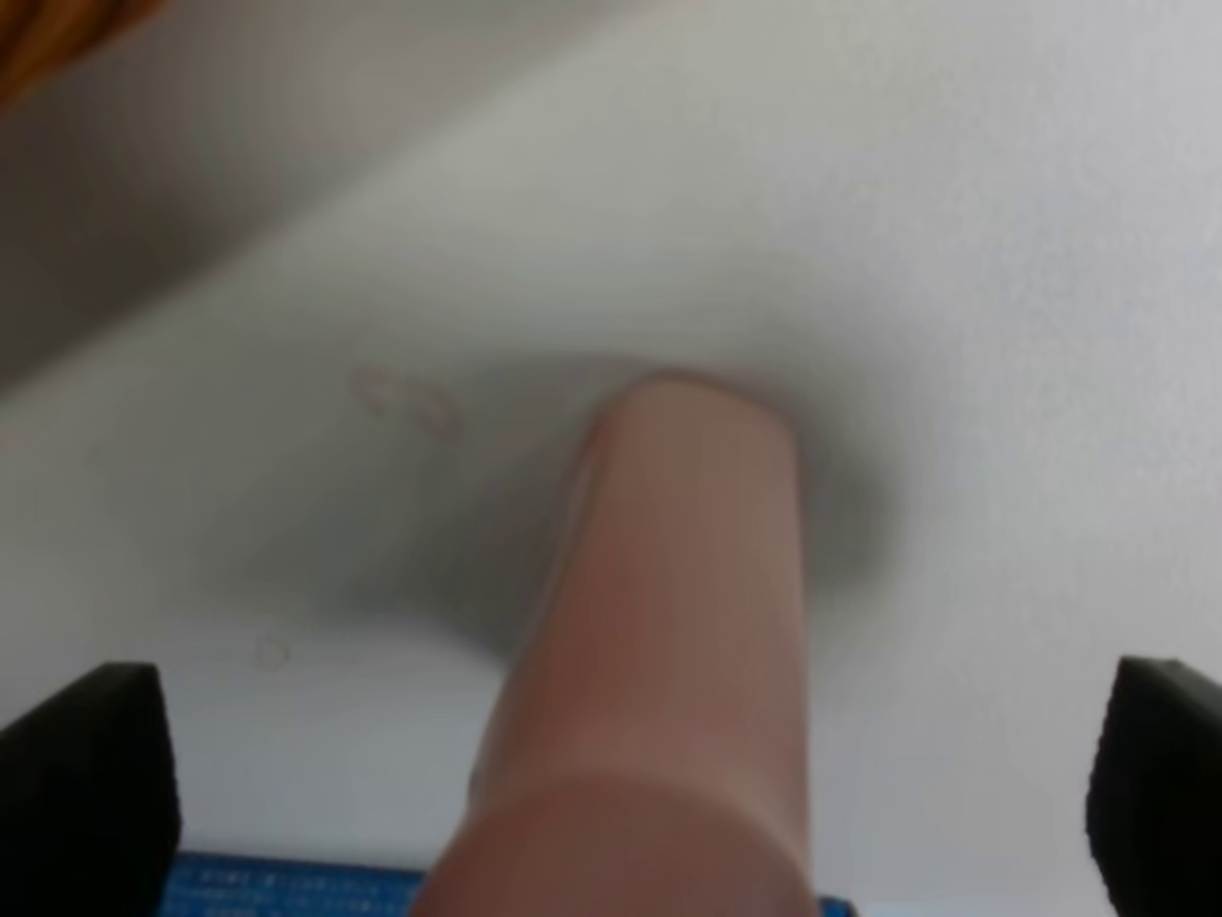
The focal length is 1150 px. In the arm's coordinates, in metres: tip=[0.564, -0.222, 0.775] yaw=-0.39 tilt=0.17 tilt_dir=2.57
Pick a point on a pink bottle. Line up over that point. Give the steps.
Pink bottle: pixel (659, 652)
Where the gripper would land: (696, 552)
Error right in the picture ~ 0.001 m
Error up in the picture ~ 0.020 m, ignoring height (the point only appears below the landing spot because of the viewpoint)
Picture right, in the arm's axes = (cos(yaw), sin(yaw)) = (cos(-0.39), sin(-0.39)) = (0.925, -0.380)
Picture up, in the arm's axes = (-sin(yaw), cos(yaw)) = (0.380, 0.925)
Move = error right * picture right + error up * picture up = 0.001 * (0.925, -0.380) + 0.020 * (0.380, 0.925) = (0.009, 0.018) m
New position = tip + move = (0.564, -0.222) + (0.009, 0.018) = (0.573, -0.204) m
Distance to move = sqrt(0.009**2 + 0.018**2) = 0.02012 m
Lined up before moving (within 0.02 m)? 0.02012 >= 0.02, so no
